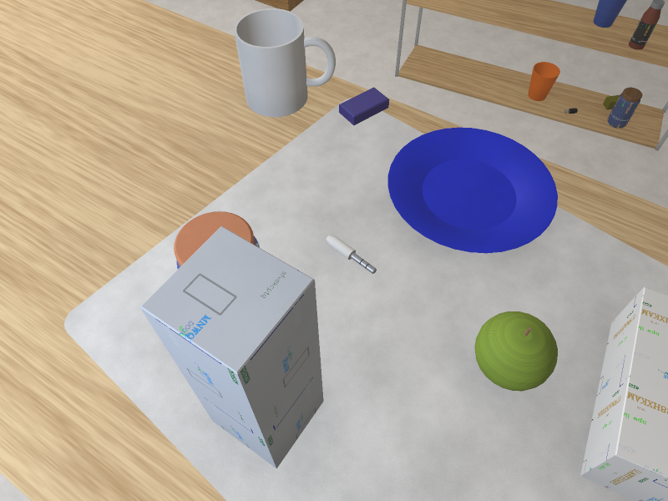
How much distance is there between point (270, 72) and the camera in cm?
60.6

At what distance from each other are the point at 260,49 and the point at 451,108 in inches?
51.59

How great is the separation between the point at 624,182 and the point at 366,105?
4.099 ft

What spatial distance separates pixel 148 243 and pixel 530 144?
1.434m

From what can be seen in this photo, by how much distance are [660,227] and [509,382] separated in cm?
27.7

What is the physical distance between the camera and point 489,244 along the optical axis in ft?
1.728

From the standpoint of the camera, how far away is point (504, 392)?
0.453 meters

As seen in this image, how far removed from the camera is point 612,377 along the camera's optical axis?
1.405 ft

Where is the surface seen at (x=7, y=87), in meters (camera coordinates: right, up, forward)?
(-0.434, 0.217, 0.699)

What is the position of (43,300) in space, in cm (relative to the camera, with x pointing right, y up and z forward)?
(-28.2, -4.8, 51.1)

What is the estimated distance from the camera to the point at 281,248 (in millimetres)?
543

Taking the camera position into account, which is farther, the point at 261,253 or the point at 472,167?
the point at 472,167

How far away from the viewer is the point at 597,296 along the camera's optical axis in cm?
50.7

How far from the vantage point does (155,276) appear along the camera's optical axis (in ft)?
1.721

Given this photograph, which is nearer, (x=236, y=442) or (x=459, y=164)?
(x=236, y=442)

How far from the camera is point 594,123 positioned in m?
1.719
